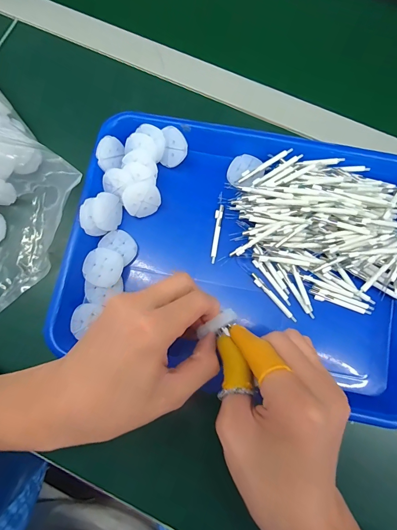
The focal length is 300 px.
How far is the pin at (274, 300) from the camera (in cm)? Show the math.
Edges: (251, 274), (296, 322)
Actual span ≈ 6.2 cm
Span in the image = √((296 - 251)² + (322 - 274)²) = 66 px
Depth = focal length × actual span / span in the image = 300 × 6.2 / 66 = 28.2 cm
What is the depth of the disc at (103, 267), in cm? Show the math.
Edges: (82, 266), (124, 266)
Actual span ≈ 3.9 cm
Span in the image = 124 - 82 = 42 px
Depth = focal length × actual span / span in the image = 300 × 3.9 / 42 = 27.9 cm
